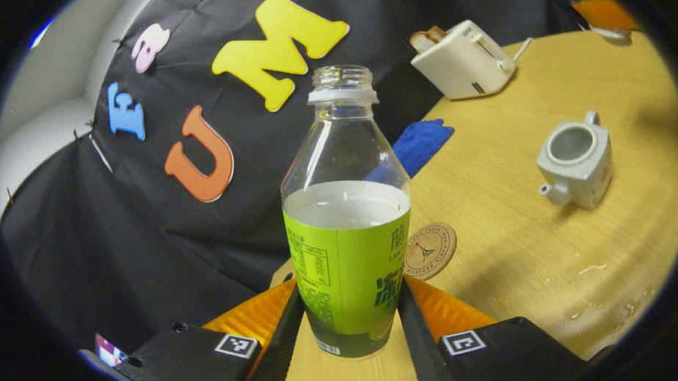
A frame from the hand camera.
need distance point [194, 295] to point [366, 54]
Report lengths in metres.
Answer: about 1.002 metres
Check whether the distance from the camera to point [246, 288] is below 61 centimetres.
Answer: no
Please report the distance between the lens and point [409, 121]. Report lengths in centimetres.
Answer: about 56.2 centimetres
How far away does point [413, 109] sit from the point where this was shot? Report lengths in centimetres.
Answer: about 54.8 centimetres
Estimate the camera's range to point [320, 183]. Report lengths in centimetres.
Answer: about 8.8 centimetres
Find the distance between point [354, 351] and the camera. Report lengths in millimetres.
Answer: about 114 millimetres
